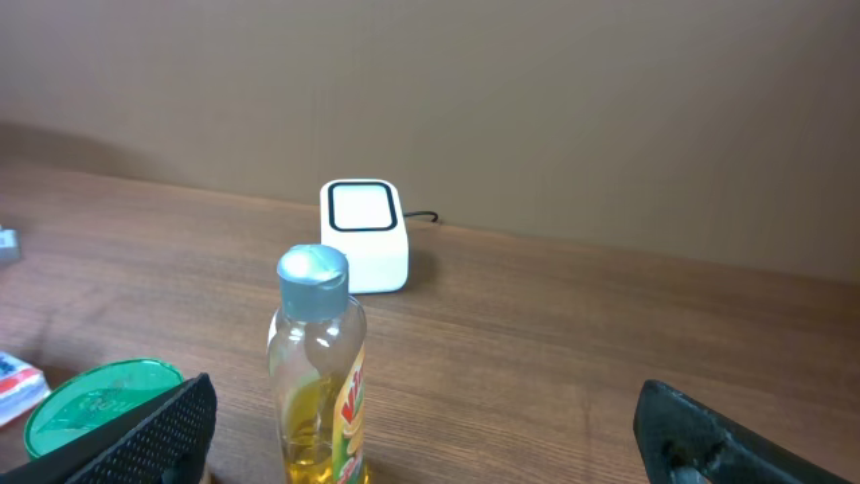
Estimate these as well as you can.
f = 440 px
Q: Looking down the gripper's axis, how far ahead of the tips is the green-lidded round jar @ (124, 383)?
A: 100 mm
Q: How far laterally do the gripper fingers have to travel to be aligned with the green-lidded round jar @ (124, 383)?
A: Left by 157 mm
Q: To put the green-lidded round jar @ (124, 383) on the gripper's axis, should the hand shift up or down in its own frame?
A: Down
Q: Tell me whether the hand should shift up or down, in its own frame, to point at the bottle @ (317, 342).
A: Down
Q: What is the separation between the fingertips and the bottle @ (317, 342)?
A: 114 mm
